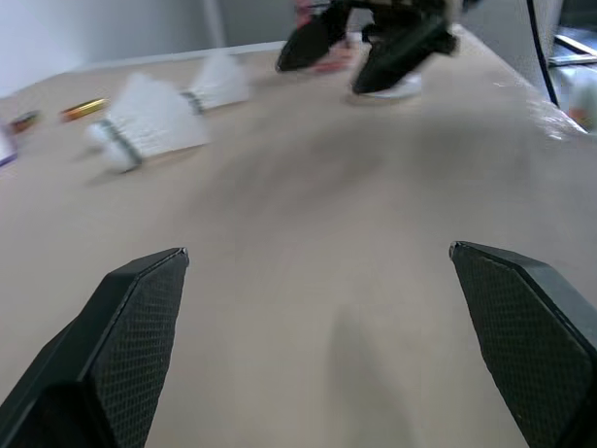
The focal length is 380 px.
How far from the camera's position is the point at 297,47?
28.4cm

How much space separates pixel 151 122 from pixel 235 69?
14.3 cm

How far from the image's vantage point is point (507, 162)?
0.23 metres

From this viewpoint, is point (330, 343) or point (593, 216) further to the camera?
point (593, 216)

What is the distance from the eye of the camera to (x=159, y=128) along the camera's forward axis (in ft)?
1.02

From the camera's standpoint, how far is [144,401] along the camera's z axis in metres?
0.07

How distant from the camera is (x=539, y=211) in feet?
0.62

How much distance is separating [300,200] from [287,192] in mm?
14

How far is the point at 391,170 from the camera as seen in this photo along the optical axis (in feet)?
0.80

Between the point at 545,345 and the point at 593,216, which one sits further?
the point at 593,216

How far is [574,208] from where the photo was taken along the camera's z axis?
0.19 metres

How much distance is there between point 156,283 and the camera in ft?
0.27

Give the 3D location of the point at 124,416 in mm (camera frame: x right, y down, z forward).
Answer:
(-29, 32, 64)

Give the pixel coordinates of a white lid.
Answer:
(408, 87)

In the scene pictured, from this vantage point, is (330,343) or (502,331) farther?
(330,343)

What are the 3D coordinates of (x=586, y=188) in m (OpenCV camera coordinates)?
(0.154, -0.019, 0.202)

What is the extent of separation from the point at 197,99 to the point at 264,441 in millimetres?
350
